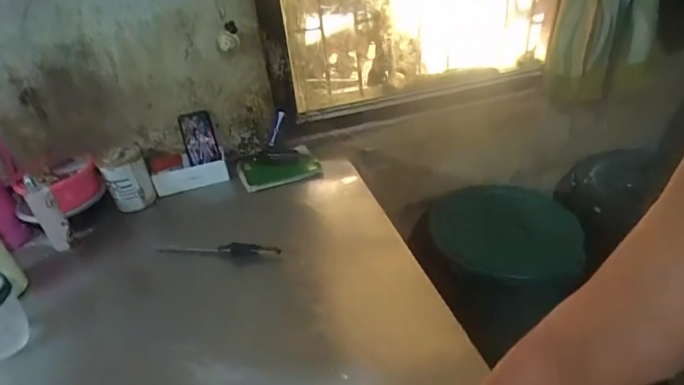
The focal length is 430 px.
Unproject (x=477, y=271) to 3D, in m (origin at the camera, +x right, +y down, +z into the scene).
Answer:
(0.399, 0.234, 1.255)

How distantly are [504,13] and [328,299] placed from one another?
1.23 meters

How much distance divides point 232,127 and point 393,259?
23.95 inches

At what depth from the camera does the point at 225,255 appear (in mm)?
879

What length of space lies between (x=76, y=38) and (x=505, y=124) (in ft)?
3.77

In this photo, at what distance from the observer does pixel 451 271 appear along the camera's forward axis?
1283 millimetres

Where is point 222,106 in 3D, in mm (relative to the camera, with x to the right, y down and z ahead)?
(-309, -221, 1100)

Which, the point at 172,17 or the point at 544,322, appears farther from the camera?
the point at 172,17

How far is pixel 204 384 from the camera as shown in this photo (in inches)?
24.90

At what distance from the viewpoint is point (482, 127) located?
1.28 metres

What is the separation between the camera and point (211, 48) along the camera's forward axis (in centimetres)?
97.1

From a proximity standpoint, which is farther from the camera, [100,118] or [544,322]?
[100,118]

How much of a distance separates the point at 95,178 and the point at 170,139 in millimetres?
205

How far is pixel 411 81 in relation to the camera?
1248mm

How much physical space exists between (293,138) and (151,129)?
0.36 m

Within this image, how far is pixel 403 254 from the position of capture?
0.78m

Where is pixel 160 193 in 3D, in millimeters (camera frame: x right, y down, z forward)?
(-449, 2, 1051)

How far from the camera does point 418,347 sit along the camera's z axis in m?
0.71

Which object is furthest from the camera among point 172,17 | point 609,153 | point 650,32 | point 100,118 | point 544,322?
point 609,153

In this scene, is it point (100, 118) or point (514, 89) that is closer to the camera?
point (100, 118)

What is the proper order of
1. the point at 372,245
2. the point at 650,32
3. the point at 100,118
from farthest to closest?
the point at 650,32
the point at 100,118
the point at 372,245

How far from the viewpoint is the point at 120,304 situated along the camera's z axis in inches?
37.53

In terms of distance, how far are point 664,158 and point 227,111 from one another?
1315 mm
